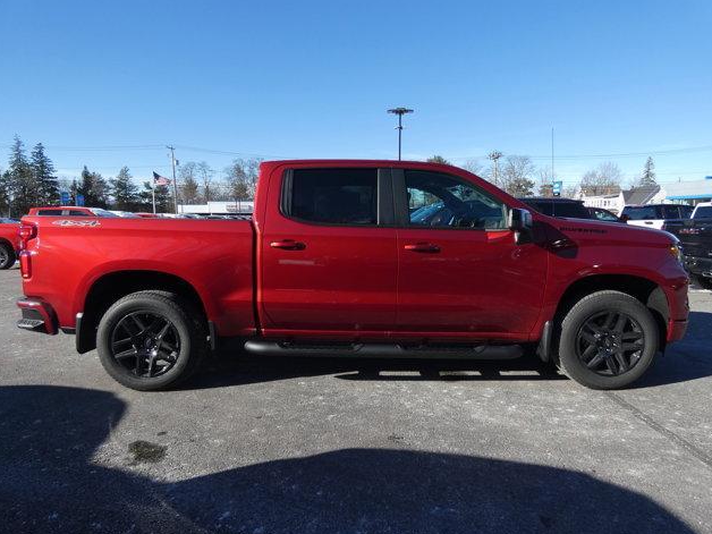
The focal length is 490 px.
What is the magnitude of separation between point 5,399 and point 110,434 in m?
1.31

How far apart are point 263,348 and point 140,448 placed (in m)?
1.23

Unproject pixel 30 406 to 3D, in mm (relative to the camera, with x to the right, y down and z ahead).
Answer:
(-2589, 1107, 3904)

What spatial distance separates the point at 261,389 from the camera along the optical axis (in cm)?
432

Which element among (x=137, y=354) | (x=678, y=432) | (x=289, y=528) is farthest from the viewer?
(x=137, y=354)

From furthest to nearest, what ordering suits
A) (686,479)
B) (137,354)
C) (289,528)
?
(137,354)
(686,479)
(289,528)

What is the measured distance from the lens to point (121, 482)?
2.84m

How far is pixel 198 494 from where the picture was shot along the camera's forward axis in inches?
107

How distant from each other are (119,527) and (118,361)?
2003 millimetres

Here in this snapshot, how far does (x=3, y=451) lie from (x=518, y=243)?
13.0 feet

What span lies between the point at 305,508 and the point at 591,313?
2907 millimetres

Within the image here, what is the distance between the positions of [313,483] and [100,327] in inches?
96.2

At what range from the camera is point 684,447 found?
3297mm

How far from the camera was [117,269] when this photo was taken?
4.05m

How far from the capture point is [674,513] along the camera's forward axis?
8.39ft

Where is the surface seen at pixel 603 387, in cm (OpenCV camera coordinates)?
(217, 105, 430)

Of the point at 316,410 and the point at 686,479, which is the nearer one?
the point at 686,479

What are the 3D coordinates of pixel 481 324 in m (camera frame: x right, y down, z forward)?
(1.07, 0.49, 4.17)

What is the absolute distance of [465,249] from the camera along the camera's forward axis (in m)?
4.03

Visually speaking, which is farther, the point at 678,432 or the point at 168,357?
the point at 168,357

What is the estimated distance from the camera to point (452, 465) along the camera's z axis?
3033 mm

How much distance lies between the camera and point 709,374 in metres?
4.76

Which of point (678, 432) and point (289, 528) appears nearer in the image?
point (289, 528)
